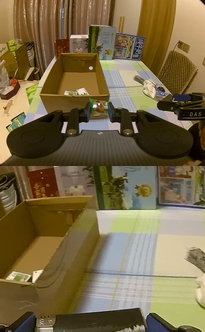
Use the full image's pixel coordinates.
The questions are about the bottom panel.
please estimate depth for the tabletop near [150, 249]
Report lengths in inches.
21.7 in
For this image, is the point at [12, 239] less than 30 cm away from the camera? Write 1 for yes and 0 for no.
0
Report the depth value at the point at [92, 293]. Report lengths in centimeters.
44.5 cm
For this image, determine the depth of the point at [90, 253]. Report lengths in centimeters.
53.9 cm
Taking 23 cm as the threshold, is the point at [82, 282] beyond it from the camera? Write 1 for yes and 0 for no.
1
